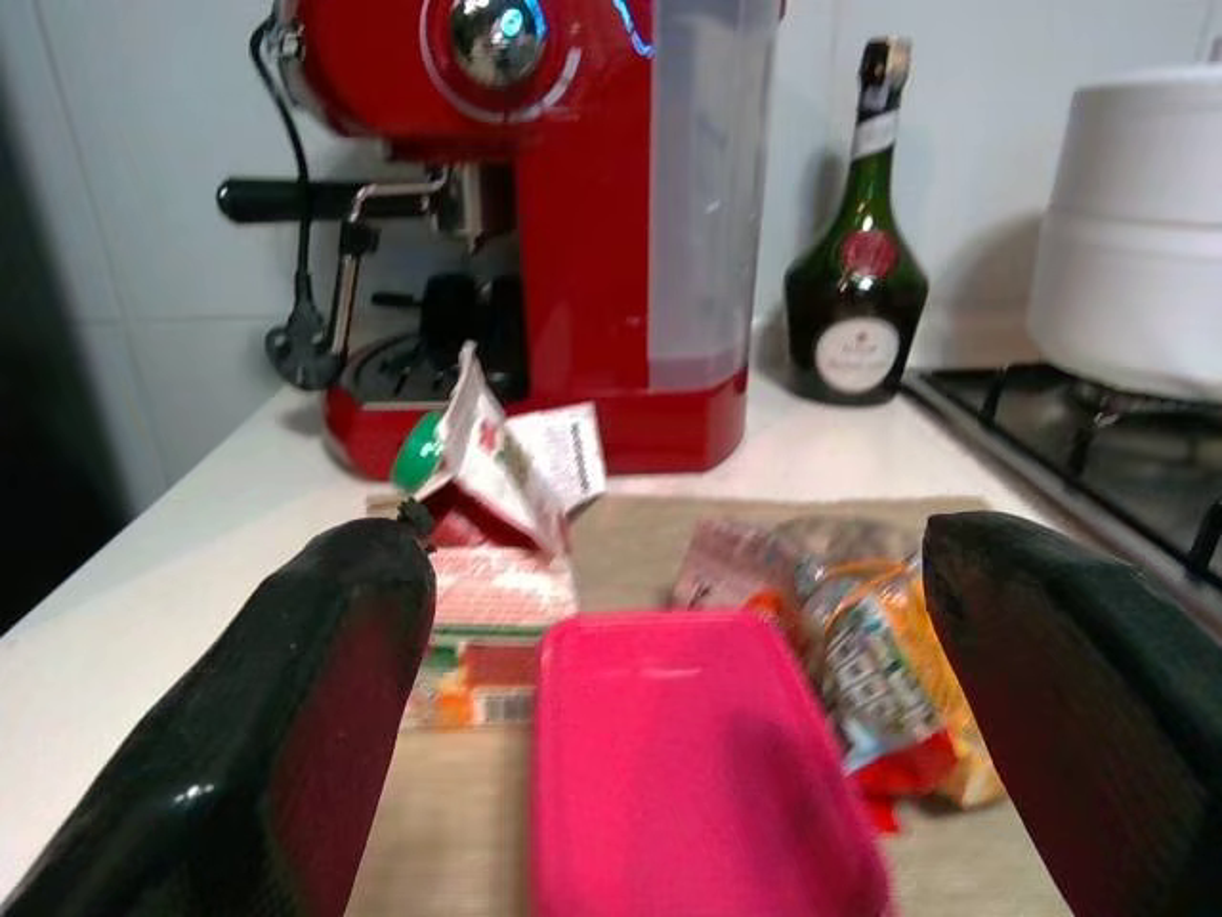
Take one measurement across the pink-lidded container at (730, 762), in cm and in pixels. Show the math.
Actual span ≈ 6.6 cm
Opposite edges: (529, 762), (841, 762)
Span in the image = 841 - 529 = 312 px
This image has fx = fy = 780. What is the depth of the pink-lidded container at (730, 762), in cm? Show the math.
Distance from the camera = focal length * actual span / span in the image = 780 * 6.6 / 312 = 16.5 cm
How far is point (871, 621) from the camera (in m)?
0.227
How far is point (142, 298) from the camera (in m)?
0.603
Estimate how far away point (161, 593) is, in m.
0.340
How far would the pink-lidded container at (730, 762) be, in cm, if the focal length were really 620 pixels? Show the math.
Distance from the camera = focal length * actual span / span in the image = 620 * 6.6 / 312 = 13.1 cm
